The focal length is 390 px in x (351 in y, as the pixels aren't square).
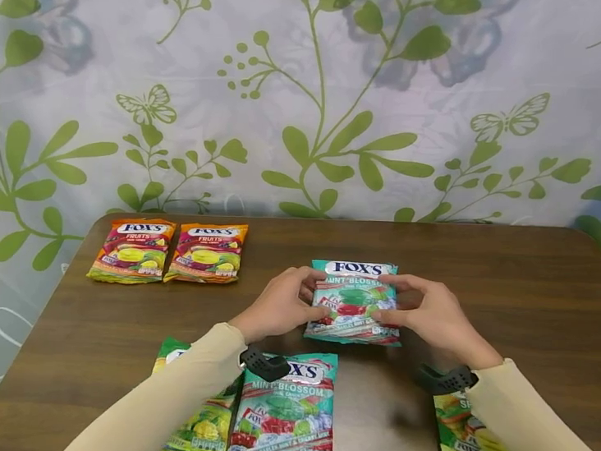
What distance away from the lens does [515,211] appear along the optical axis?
32.27 inches

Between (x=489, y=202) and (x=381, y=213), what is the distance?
214 mm

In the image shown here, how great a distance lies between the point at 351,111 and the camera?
62.6cm

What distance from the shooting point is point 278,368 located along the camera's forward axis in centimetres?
46.0

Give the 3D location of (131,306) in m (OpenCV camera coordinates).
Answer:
(-0.291, 0.155, 0.640)

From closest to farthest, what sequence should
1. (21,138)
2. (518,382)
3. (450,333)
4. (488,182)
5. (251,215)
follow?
(518,382) → (450,333) → (21,138) → (488,182) → (251,215)

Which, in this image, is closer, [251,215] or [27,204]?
[27,204]

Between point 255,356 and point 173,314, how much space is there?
0.240m

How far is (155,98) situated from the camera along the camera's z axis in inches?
25.44

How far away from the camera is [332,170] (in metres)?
0.731

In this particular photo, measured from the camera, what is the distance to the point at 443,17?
1.678ft

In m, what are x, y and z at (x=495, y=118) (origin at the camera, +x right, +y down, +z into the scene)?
(0.311, -0.190, 0.645)

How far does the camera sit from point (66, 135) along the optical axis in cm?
67.3

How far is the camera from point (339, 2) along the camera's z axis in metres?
0.512

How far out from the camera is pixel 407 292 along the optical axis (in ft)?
1.966

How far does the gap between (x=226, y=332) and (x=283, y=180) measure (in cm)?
40.9

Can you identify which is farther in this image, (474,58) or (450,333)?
(474,58)

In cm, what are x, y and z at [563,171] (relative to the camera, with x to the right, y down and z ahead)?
(47.0, -10.8, 73.5)

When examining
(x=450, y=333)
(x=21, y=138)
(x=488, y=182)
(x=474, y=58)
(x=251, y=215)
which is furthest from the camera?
(x=251, y=215)

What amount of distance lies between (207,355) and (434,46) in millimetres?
528

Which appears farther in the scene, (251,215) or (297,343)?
(251,215)

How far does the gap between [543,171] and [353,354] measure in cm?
49.9

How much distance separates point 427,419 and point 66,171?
76.3cm
